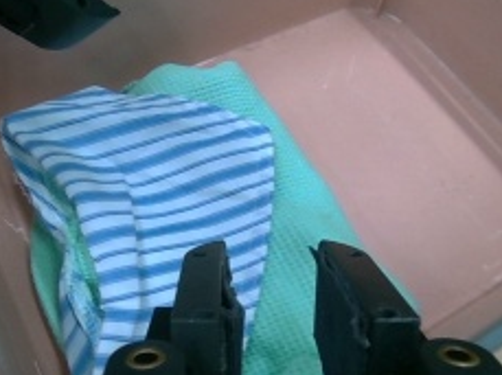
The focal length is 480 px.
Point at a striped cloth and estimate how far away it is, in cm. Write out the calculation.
Pixel: (143, 167)
Opposite edges: (65, 251), (271, 191)
Size in the image = √((271 − 65)² + (251 − 191)²) = 215 px
True size ≈ 8.3 cm
Distance from the camera = focal length × true size / size in the image = 480 × 8.3 / 215 = 18.5 cm
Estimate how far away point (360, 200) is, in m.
0.223
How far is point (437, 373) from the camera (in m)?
0.064
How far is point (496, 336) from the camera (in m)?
0.110
